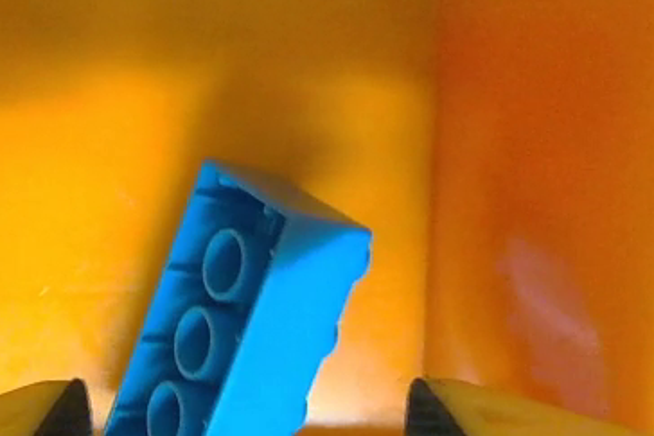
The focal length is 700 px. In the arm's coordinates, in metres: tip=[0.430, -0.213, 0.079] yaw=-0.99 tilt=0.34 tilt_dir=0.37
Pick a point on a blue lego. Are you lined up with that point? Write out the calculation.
Blue lego: pixel (239, 354)
Where the gripper would land: (238, 353)
Error right in the image ≈ 0.000 m
Error up in the image ≈ 0.000 m
Image right, in the arm's axes = (cos(yaw), sin(yaw)) = (cos(-0.99), sin(-0.99)) = (0.549, -0.836)
Image up, in the arm's axes = (-sin(yaw), cos(yaw)) = (0.836, 0.549)
Move = error right · image right + error up · image up = 0.000 · (0.549, -0.836) + 0.000 · (0.836, 0.549) = (0.000, 0.000) m
Goal = tip + move = (0.430, -0.213) + (0.000, 0.000) = (0.430, -0.213) m
Distance to move = √(0.000² + 0.000²) = 0.000 m
Lined up (within 0.02 m)? 0.000 < 0.02, so yes
